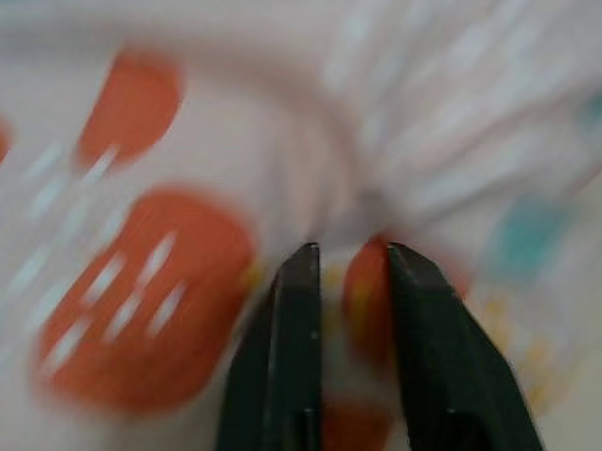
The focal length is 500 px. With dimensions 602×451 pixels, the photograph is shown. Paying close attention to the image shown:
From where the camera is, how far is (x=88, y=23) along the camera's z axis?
0.107 metres

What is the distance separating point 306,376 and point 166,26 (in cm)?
7.9

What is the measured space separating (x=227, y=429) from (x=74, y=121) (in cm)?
7.4

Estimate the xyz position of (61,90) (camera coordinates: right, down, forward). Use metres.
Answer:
(-0.053, -0.030, 0.109)

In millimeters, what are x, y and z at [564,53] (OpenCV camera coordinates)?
(58, -38, 105)

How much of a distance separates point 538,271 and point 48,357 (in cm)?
10.1

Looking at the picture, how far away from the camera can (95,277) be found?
0.099 m

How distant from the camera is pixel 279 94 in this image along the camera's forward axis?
0.099 metres

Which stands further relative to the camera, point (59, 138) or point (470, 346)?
point (59, 138)

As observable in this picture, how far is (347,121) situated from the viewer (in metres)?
0.098

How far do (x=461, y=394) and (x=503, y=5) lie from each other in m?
0.083

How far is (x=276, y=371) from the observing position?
0.073m

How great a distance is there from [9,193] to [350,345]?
8.2 centimetres

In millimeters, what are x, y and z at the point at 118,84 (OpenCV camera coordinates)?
(-40, -31, 108)

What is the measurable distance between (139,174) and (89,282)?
0.023 m

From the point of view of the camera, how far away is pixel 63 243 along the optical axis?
0.340 feet

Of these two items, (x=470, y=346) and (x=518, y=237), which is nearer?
(x=470, y=346)

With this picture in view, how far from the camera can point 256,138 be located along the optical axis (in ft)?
0.331

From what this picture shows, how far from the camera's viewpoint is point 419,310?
0.273 ft

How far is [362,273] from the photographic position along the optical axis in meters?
0.103

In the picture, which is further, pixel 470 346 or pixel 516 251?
pixel 516 251
